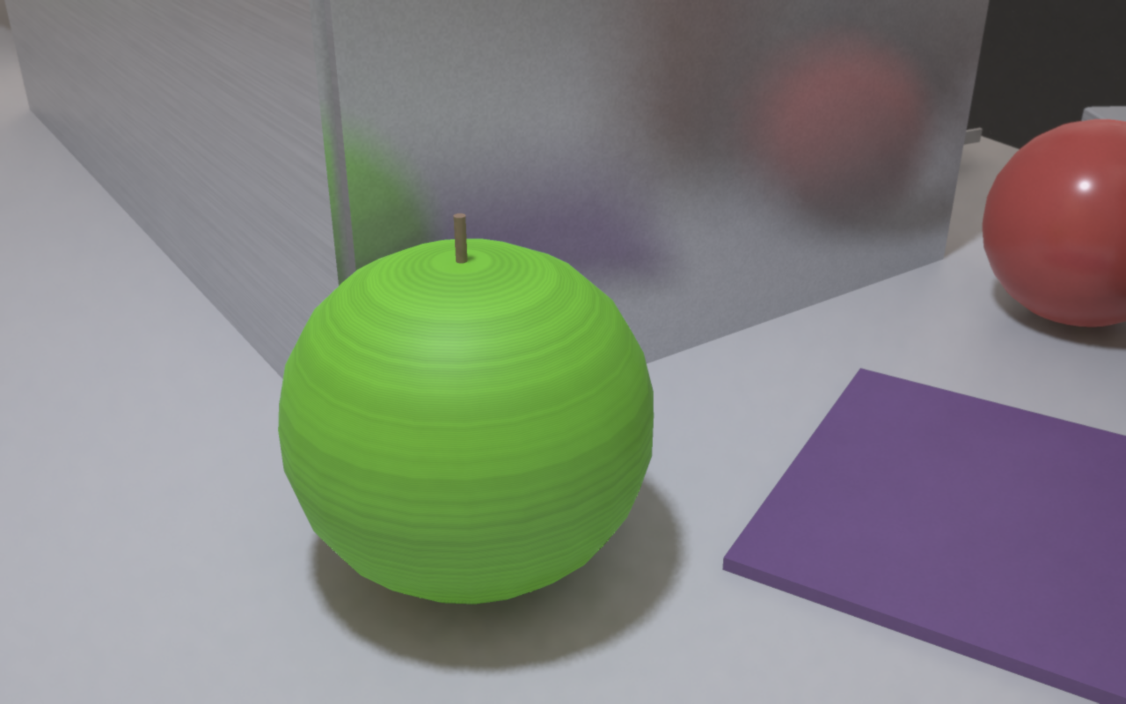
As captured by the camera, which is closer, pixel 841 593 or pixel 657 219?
pixel 841 593

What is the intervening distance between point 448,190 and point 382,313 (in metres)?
0.07

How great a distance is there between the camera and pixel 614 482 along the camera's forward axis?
232 mm

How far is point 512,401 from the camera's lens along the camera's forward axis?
217 millimetres

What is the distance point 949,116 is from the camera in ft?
1.29

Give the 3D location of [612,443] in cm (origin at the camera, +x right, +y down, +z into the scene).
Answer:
(1.0, 1.8, 22.9)

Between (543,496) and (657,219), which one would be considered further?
(657,219)

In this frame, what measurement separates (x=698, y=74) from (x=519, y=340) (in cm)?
13.4

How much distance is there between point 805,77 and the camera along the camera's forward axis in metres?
0.35

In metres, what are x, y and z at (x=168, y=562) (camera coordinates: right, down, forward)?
(-0.094, 0.050, 0.272)

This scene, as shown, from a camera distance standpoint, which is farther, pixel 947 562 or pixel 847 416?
pixel 847 416

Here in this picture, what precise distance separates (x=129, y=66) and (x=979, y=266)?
1.033 ft

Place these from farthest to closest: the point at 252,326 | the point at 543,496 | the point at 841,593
the point at 252,326 > the point at 841,593 > the point at 543,496

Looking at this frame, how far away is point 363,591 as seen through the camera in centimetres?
26.2

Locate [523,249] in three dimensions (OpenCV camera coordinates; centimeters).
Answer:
(-0.9, -2.2, 24.9)

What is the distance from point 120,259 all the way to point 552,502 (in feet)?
0.89

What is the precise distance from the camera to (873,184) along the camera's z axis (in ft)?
1.26

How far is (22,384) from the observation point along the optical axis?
0.35 meters

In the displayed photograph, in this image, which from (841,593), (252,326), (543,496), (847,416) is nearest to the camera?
(543,496)

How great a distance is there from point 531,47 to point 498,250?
0.07 meters

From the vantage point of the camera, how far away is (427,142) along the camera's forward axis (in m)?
0.28

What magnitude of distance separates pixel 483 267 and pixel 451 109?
63mm

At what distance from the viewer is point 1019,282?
0.36m
